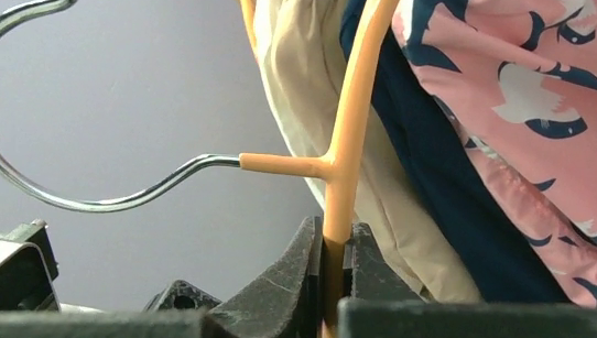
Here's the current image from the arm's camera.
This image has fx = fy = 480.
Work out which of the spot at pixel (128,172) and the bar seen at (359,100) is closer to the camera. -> the bar seen at (359,100)
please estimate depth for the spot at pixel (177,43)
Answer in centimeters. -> 81.3 cm
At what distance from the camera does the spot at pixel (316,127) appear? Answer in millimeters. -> 405 mm
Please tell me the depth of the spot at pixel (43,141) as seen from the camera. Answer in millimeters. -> 739 mm
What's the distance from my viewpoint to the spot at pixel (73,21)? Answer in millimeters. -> 739 mm
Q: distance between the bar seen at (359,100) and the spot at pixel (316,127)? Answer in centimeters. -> 29.5 cm
